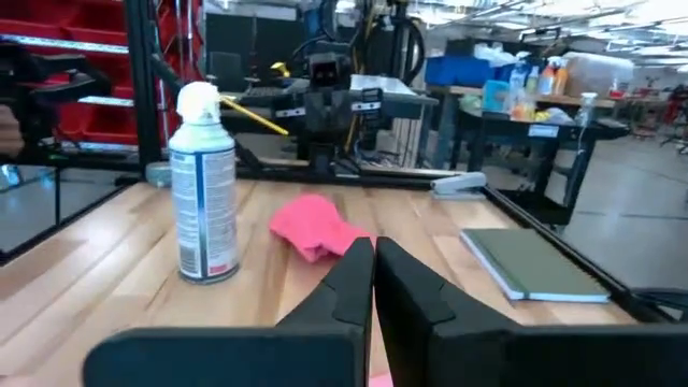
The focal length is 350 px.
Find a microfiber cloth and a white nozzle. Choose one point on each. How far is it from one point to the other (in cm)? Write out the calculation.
Microfiber cloth: pixel (306, 221), depth ≈ 46.2 cm
White nozzle: pixel (199, 95), depth ≈ 34.7 cm
Difference in the image plane ≈ 16.7 cm
Depth difference = 46.2 − 34.7 = 11.5 cm
Total distance = √(difference in the image plane² + depth difference²) = √(16.7² + 11.5²) = 20.3 cm
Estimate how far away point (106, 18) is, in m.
2.197
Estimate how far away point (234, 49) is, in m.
3.877
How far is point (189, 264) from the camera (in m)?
0.385
